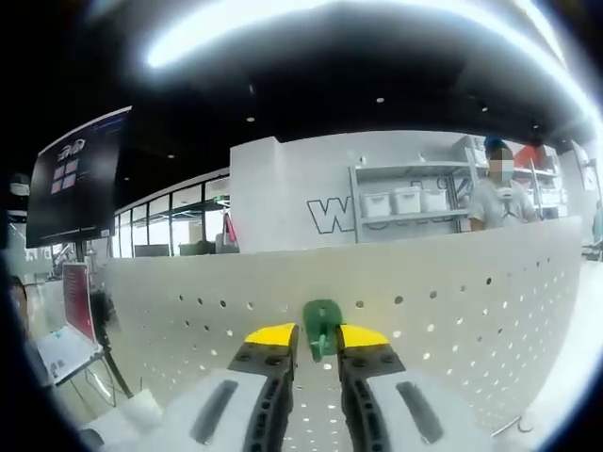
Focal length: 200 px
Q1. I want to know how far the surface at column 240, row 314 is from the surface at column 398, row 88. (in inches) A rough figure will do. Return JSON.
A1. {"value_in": 101}

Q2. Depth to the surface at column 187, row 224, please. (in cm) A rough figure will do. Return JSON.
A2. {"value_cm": 360}

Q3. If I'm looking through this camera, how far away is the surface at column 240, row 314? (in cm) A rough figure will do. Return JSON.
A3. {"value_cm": 13}

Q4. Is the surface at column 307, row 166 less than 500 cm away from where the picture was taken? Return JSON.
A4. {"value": true}

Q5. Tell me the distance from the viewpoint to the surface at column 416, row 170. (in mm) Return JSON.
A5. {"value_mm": 2098}

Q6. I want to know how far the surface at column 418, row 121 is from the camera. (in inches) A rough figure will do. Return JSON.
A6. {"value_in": 89}

